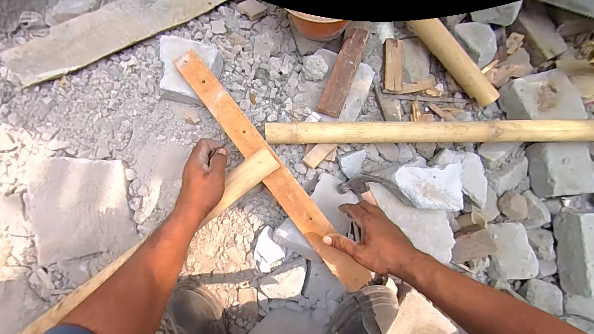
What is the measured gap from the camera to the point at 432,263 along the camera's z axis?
386 mm

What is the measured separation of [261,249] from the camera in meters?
0.610

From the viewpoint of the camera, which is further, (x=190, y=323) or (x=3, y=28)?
(x=3, y=28)

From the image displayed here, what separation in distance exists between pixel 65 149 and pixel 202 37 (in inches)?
17.57

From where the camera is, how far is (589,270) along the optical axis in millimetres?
623

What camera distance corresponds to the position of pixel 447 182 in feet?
1.881

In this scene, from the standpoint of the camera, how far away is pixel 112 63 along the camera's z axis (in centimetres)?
70.1

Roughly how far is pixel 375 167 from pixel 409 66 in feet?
1.059

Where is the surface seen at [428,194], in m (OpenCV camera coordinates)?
(0.281, 0.058, 0.566)

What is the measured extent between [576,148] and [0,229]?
1.507 m

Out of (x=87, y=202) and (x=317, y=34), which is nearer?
(x=87, y=202)

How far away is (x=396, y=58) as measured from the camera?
751mm

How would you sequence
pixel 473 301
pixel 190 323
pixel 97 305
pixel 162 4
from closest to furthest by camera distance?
pixel 97 305, pixel 473 301, pixel 190 323, pixel 162 4

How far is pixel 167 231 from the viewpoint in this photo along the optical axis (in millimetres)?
382

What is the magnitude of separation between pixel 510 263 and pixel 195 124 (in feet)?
2.886

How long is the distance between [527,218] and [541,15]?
1.950 ft

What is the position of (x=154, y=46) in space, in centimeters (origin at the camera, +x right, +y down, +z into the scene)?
(-39.1, -33.1, 72.5)

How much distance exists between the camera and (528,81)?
734 mm

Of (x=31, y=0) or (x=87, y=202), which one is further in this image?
(x=31, y=0)

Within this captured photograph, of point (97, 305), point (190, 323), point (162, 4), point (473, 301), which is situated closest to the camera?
point (97, 305)

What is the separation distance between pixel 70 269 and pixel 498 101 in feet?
4.047

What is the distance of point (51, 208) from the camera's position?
0.590m

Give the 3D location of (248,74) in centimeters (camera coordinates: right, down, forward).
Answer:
(-13.3, -25.4, 72.4)
